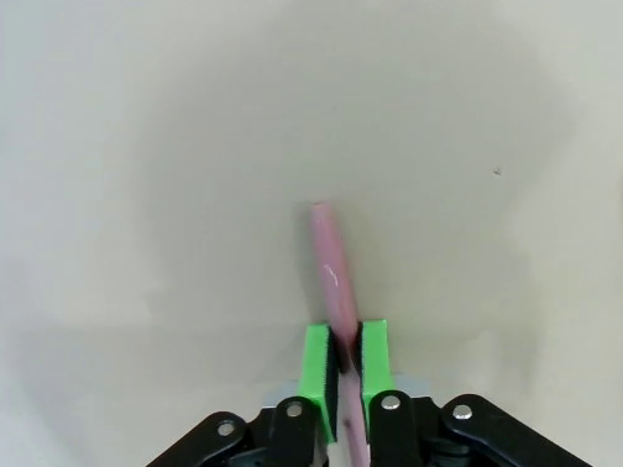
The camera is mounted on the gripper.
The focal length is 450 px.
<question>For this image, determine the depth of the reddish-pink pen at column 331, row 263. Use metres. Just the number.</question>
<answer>0.142</answer>
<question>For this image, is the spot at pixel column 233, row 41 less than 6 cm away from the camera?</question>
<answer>no</answer>
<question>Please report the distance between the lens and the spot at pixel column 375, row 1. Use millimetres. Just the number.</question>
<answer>112</answer>
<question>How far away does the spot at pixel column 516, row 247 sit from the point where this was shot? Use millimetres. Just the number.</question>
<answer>140</answer>
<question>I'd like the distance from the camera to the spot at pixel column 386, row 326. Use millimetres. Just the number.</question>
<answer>151</answer>
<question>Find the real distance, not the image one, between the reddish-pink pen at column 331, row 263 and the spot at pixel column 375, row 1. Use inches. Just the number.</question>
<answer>3.2</answer>
